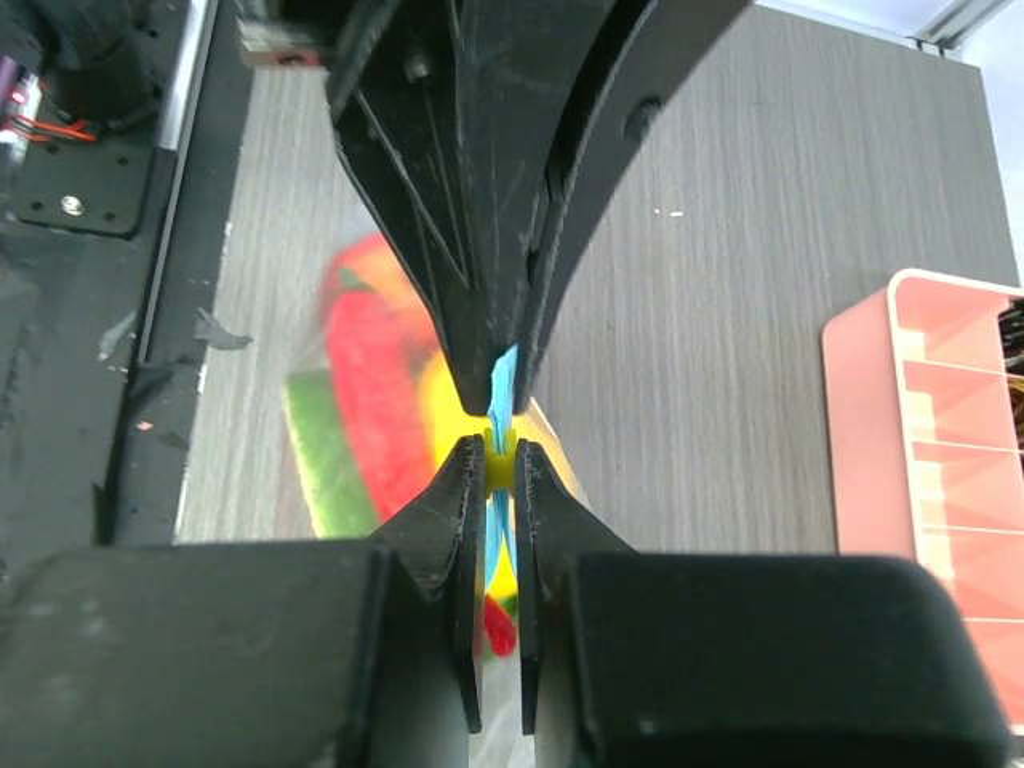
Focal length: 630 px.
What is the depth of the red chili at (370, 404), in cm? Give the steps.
Real size ≈ 3.2 cm
Edges: (341, 412), (417, 392)
Size in the image = √((417 - 341)² + (412 - 392)²) = 79 px
Distance = focal length · real size / size in the image = 630 · 3.2 / 79 = 25.5 cm
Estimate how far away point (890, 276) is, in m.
0.555
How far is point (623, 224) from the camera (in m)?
0.495
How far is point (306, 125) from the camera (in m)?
0.448
